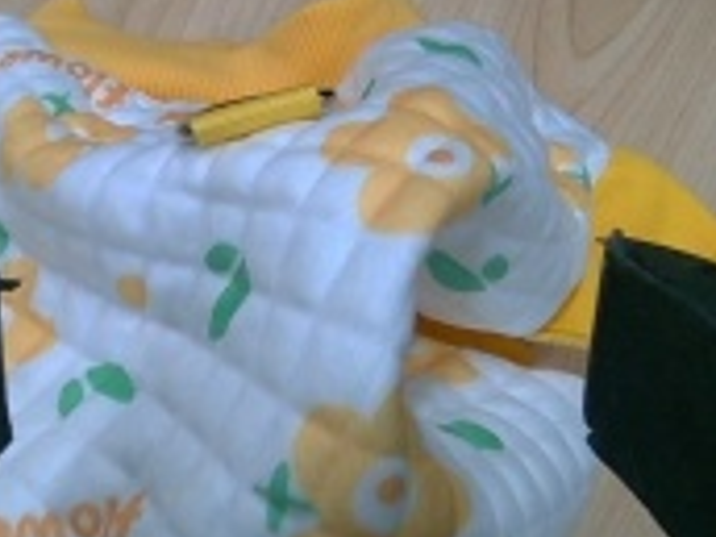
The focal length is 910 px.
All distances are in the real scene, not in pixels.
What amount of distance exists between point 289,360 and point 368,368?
12mm

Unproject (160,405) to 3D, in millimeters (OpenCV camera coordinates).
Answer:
(-30, 21, 135)

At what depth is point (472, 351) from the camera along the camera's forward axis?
0.542 ft

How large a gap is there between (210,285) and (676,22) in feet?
0.590

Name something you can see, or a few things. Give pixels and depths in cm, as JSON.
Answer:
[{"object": "bunched garment", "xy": [260, 435], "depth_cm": 11.5}]

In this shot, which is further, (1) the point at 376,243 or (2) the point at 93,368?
(2) the point at 93,368

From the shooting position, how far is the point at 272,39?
20.3 cm

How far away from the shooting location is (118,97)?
0.587ft

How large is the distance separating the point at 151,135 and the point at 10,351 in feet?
0.158

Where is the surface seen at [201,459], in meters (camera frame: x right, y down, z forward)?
(-0.021, 0.026, 0.121)

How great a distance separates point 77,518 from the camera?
12.9 cm

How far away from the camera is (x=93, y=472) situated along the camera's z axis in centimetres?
13.2

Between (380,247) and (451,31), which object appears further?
(451,31)

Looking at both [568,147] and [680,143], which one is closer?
[568,147]

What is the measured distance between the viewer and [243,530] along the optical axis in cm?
11.2

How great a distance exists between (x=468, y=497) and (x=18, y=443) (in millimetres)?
70

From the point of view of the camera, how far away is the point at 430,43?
167 millimetres

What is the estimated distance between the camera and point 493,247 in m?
0.149
